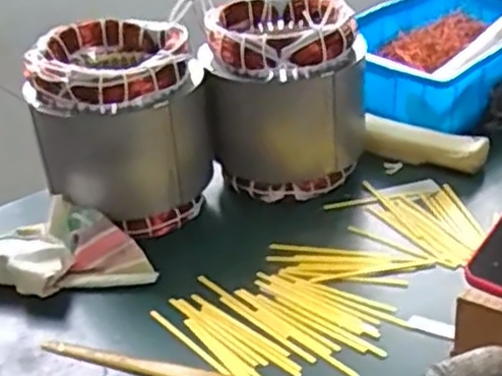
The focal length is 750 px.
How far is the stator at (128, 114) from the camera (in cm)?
69.7
